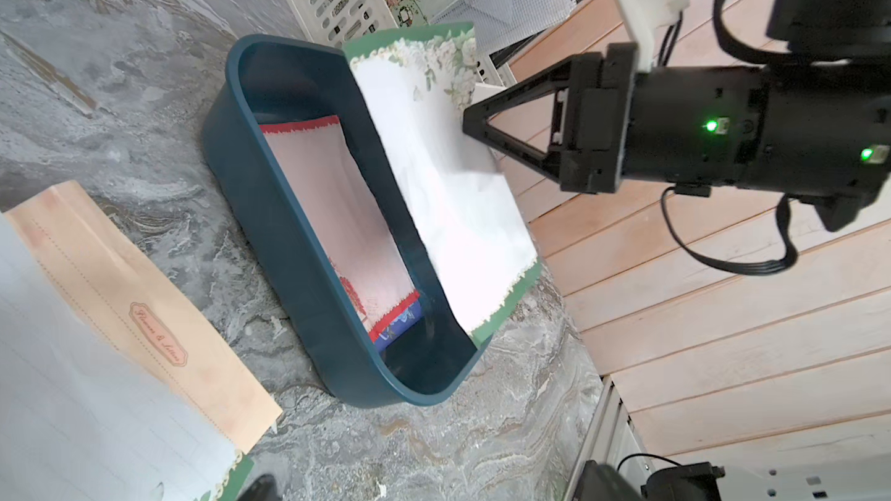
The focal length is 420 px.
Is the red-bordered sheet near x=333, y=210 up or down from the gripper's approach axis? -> down
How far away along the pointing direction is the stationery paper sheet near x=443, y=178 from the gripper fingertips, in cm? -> 17.8 centimeters
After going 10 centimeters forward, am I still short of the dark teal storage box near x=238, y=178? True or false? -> true
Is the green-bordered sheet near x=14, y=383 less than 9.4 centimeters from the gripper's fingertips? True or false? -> false
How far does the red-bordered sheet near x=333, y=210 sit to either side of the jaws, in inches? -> left 3.2 inches
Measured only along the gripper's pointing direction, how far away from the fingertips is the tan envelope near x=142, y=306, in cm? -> 9.1 centimeters
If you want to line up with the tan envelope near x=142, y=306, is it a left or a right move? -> left
